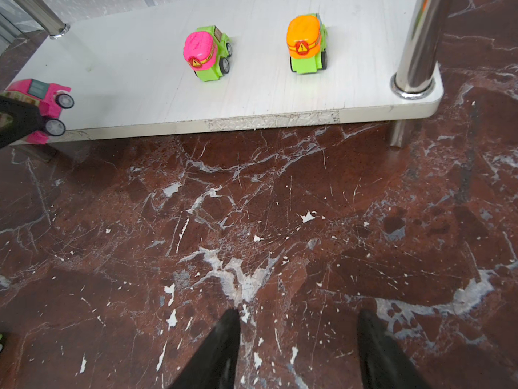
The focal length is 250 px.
Would turning the camera right swing it toward or away from the white shelf board near (138, 90)?
away from
Is it wrong to say that the pink-domed green car near (208, 43) sits right of the orange-and-green car near (308, 33) from the camera's point of view?
yes
Suppose you stand behind the camera facing the same way. Which shoulder, right or left, is the white shelf board near (138, 90) farther from?
right
From this camera angle, which side of the orange-and-green car near (308, 33) should you search to find the pink-domed green car near (208, 43): right or left?
left
